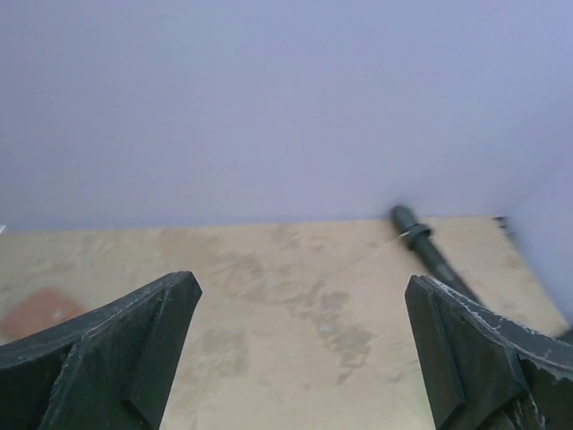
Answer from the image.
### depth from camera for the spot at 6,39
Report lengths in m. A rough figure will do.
0.46 m

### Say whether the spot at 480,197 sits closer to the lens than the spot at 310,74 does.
no

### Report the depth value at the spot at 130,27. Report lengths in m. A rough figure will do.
0.47 m

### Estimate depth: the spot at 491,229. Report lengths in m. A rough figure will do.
0.96 m

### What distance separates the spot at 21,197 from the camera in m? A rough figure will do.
0.63 m

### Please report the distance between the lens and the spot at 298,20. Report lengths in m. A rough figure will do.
0.50 m

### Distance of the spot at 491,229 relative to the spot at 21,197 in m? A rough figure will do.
1.00 m

